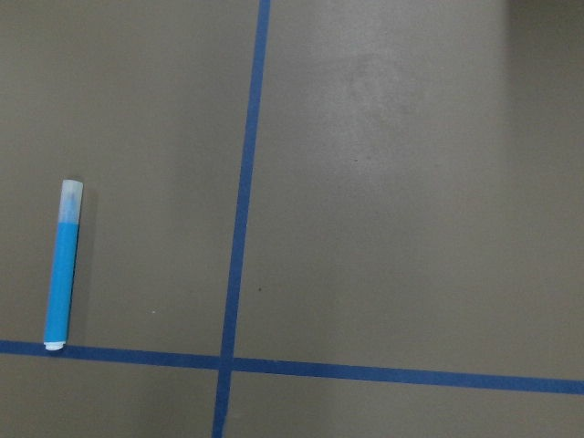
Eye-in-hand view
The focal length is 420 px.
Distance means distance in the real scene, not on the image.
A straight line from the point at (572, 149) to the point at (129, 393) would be 0.40 m long.
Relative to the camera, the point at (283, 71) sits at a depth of 0.37 m.
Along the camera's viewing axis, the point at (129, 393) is 0.32 m out.
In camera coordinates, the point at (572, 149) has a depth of 0.34 m.
